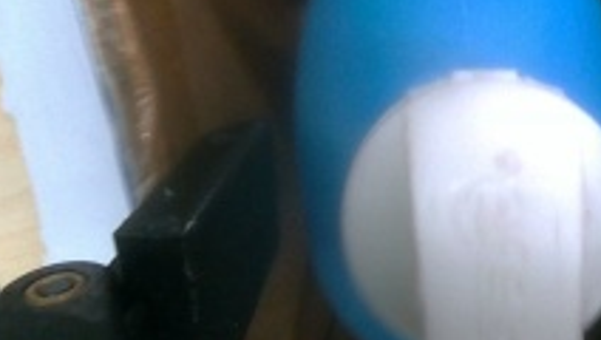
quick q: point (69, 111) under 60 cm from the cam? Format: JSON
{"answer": true}
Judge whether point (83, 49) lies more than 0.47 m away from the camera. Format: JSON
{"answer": false}
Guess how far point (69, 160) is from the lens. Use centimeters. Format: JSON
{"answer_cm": 29.5}
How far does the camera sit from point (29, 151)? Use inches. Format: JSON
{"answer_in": 11.8}
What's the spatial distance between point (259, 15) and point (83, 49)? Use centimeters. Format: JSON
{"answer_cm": 13.1}
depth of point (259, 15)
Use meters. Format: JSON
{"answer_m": 0.179}
